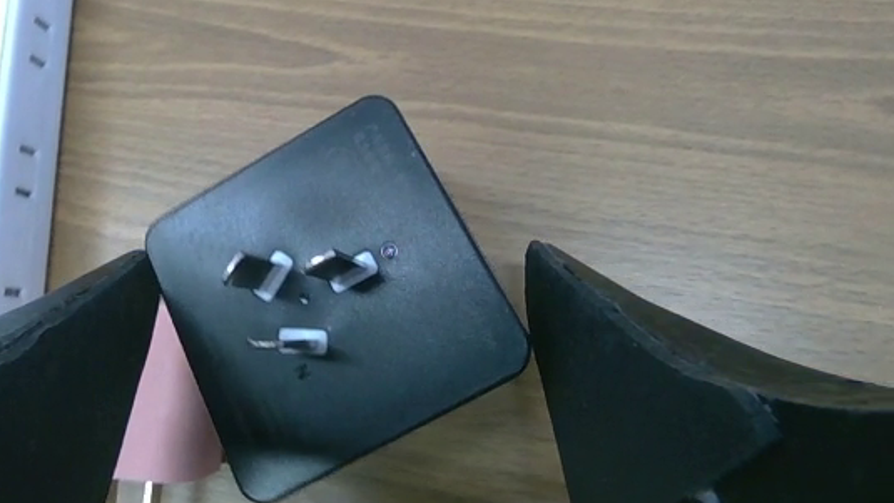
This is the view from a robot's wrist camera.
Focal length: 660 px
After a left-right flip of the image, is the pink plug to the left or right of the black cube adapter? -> Right
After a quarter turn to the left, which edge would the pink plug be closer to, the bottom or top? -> Bottom
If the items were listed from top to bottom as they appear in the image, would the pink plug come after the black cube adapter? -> Yes
